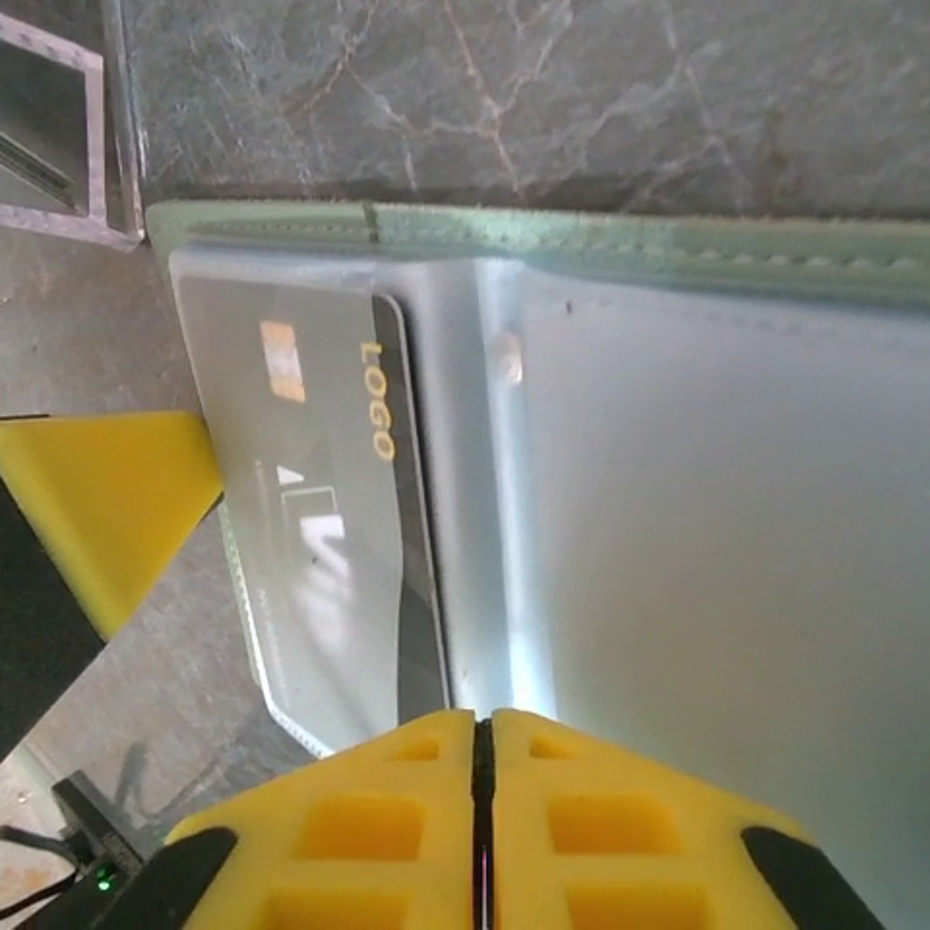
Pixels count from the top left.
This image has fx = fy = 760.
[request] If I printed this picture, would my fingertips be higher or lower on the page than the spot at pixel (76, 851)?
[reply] higher
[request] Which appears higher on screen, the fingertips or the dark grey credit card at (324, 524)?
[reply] the dark grey credit card at (324, 524)
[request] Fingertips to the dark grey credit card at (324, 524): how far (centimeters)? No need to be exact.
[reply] 4
